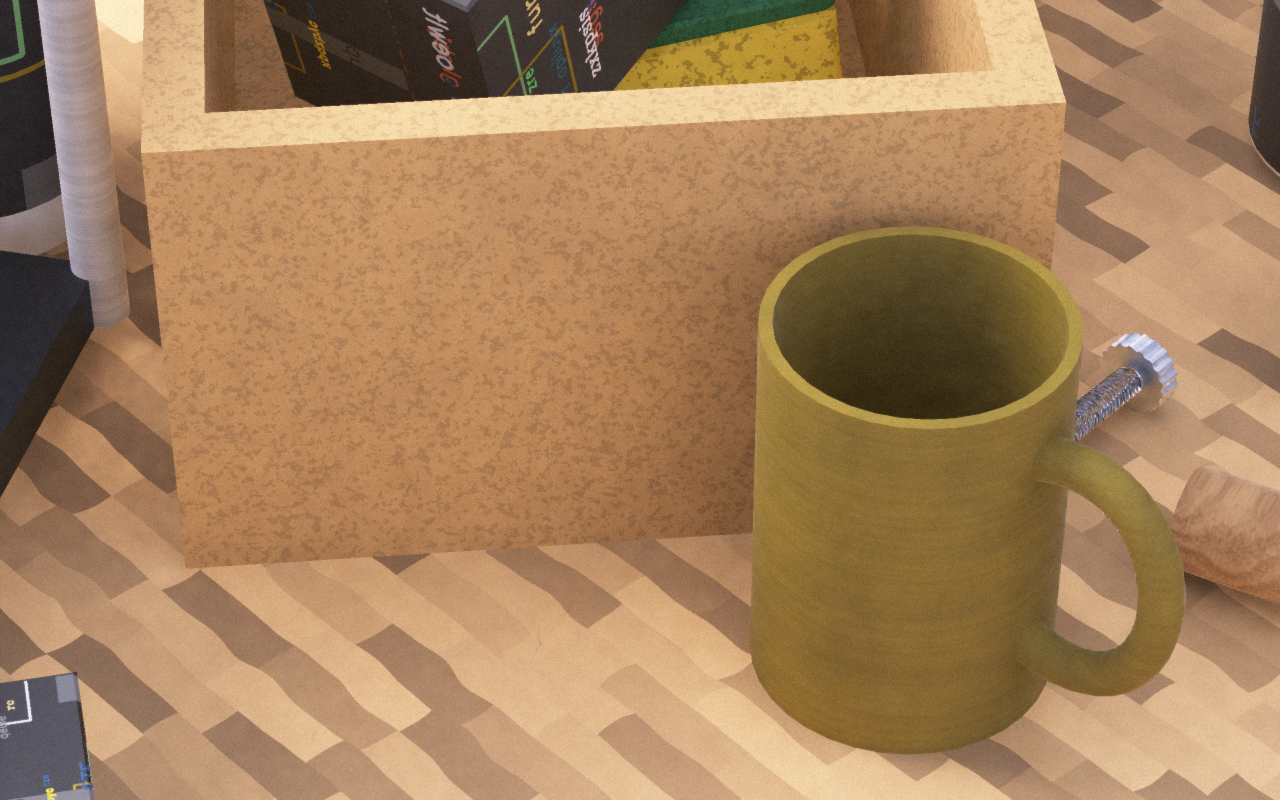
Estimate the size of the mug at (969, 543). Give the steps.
Real span ≈ 11.3 cm
Endpoints: (964, 746), (977, 235)
Span in the image = √((977 - 964)² + (746 - 235)²) = 511 px
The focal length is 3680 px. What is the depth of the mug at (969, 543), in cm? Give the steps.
Depth = focal length × real span / span in the image = 3680 × 11.3 / 511 = 81.4 cm
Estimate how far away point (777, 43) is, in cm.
92.2
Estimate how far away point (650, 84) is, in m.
0.92
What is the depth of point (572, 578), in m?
0.86
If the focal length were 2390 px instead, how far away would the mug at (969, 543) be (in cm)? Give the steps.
Depth = focal length × real span / span in the image = 2390 × 11.3 / 511 = 52.9 cm
